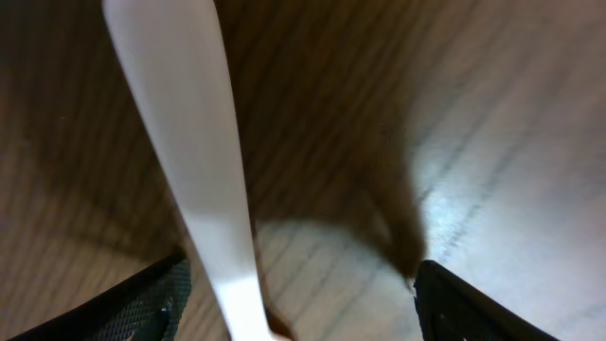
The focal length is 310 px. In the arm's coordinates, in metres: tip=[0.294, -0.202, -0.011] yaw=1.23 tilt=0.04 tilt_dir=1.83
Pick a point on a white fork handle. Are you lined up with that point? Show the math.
White fork handle: at (165, 32)
Going straight down, the gripper lands at: (299, 273)
Gap right in the picture ≈ -0.029 m
Gap up in the picture ≈ 0.069 m
Picture right, in the arm's axes = (cos(yaw), sin(yaw)) = (cos(1.23), sin(1.23)) = (0.334, 0.942)
Picture up, in the arm's axes = (-sin(yaw), cos(yaw)) = (-0.942, 0.334)
Move = gap right · picture right + gap up · picture up = -0.029 · (0.334, 0.942) + 0.069 · (-0.942, 0.334) = (-0.075, -0.004) m
New position = tip + move = (0.294, -0.202) + (-0.075, -0.004) = (0.219, -0.206) m
Distance to move = √((-0.075)² + (-0.004)²) = 0.075 m
Lined up (within 0.02 m)? 0.075 ≥ 0.02, so no
